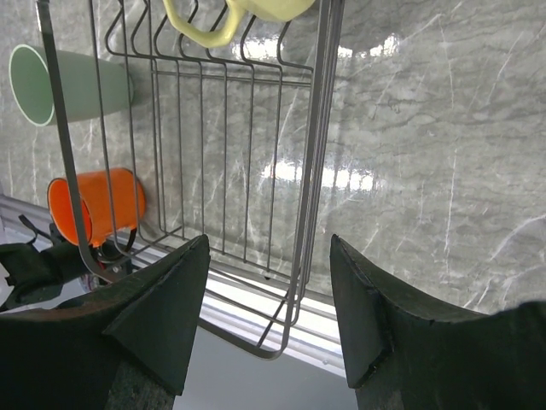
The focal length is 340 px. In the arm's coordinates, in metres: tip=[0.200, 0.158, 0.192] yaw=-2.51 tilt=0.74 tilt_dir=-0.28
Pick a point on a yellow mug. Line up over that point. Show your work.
Yellow mug: at (268, 14)
Going straight down, the gripper lands at: (376, 169)
Gap right in the picture ≈ -0.048 m
Gap up in the picture ≈ 0.111 m
Picture right, in the arm's axes = (cos(yaw), sin(yaw)) = (cos(-2.51), sin(-2.51)) = (-0.807, -0.590)
Picture up, in the arm's axes = (-sin(yaw), cos(yaw)) = (0.590, -0.807)
Move = gap right * picture right + gap up * picture up = -0.048 * (-0.807, -0.590) + 0.111 * (0.590, -0.807) = (0.104, -0.061) m
New position = tip + move = (0.200, 0.158) + (0.104, -0.061) = (0.304, 0.097) m
Distance to move = sqrt(0.104^2 + (-0.061)^2) = 0.121 m
Already lined up (within 0.02 m)? 0.121 >= 0.02, so no
